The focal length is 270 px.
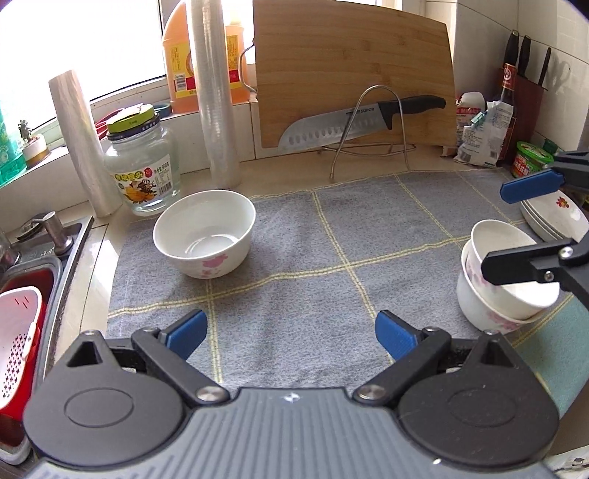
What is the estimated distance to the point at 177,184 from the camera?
391mm

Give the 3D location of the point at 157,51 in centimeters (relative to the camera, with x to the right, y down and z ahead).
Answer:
(-27.4, -39.6, 40.4)

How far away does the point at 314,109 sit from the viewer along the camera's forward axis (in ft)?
1.221

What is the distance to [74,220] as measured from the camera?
0.368m

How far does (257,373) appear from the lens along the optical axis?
8.16 inches

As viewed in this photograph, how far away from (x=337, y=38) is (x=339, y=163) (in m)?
0.217

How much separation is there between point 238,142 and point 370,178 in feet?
0.760

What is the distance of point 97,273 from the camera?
29.2 centimetres

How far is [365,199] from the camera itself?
37.0cm

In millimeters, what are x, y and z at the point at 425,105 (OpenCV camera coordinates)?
(218, -231, 369)

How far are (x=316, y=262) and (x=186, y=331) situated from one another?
0.196m

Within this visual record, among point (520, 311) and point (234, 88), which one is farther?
point (234, 88)

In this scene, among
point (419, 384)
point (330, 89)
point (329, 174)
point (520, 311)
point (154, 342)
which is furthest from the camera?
point (329, 174)

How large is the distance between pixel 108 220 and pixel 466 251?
0.486 metres

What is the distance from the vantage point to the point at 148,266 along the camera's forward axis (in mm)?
295

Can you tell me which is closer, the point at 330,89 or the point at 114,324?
the point at 114,324

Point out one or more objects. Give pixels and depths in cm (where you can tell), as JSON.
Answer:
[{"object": "cutting board", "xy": [353, 70], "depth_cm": 35.5}, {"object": "knife", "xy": [368, 121], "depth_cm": 38.2}, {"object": "grey checked mat", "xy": [294, 279], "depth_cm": 27.8}, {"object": "glass jar", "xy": [145, 172]}]

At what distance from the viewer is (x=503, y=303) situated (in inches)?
6.85
